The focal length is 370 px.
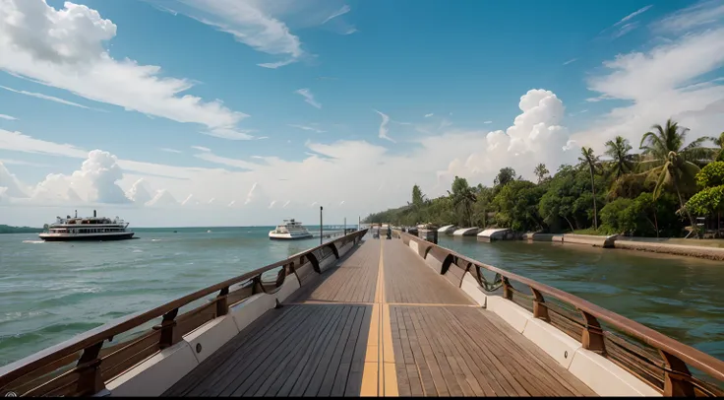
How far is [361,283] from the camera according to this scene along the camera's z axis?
10.8 metres

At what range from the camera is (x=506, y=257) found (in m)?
33.8

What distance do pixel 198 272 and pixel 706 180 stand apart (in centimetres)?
4329

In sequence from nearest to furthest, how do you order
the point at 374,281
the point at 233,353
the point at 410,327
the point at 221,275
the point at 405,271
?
the point at 233,353, the point at 410,327, the point at 374,281, the point at 405,271, the point at 221,275

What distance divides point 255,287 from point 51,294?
20.8 meters

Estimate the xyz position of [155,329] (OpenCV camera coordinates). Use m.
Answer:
(-2.18, 1.37, 3.88)

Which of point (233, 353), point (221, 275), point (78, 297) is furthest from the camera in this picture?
point (221, 275)

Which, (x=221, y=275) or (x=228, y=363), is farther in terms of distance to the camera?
(x=221, y=275)

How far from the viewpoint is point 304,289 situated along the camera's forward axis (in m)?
9.84

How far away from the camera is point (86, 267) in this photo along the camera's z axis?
33.1 m

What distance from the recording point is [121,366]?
11.3 ft

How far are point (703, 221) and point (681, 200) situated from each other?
3.81 meters

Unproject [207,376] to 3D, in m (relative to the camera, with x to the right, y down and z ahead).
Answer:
(-1.66, 1.90, 3.94)

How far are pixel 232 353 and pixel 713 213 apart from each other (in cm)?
4505

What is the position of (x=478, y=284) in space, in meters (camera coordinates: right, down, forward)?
(2.71, 1.96, 8.54)

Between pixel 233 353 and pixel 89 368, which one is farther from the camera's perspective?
pixel 233 353

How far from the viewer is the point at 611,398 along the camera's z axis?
319cm

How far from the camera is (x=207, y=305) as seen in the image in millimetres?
4965

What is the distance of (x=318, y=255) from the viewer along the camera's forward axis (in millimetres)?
13500

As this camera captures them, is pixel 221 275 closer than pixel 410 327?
No

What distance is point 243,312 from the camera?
5.94m

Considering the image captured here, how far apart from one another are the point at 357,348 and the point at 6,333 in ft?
50.6

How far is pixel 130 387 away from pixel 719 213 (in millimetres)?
46363
